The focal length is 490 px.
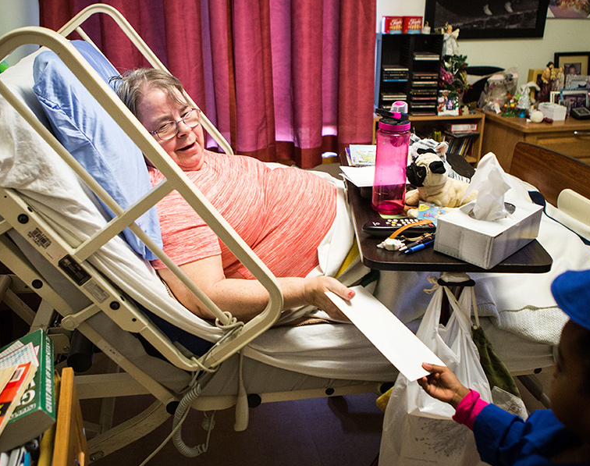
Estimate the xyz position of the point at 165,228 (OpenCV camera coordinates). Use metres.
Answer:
(-0.33, -0.01, 1.29)

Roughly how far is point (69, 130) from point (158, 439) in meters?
1.15

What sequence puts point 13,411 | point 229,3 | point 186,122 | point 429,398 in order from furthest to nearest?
1. point 229,3
2. point 186,122
3. point 429,398
4. point 13,411

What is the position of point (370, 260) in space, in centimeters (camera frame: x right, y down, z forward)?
(17, 6, 110)

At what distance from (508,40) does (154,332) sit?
10.0 ft

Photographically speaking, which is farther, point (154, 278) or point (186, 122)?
point (186, 122)

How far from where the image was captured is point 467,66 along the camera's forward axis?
317 cm

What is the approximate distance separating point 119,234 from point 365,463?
1112 mm

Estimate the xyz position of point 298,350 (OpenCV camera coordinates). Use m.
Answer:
(0.01, 0.31, 1.29)

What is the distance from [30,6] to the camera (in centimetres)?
250

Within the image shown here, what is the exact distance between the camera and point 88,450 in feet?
4.31

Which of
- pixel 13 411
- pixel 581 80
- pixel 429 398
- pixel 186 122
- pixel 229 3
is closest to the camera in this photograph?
pixel 13 411

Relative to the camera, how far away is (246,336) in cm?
116

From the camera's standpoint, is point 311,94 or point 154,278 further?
point 311,94

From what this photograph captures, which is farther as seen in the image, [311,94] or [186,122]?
[311,94]

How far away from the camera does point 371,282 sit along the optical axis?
4.32 feet

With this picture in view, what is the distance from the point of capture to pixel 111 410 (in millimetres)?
1617

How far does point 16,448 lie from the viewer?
838mm

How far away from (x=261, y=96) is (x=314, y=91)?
30cm

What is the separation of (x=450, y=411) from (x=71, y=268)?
90 cm

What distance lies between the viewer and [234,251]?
41.3 inches

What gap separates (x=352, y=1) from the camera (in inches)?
103

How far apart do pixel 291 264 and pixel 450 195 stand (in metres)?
0.49
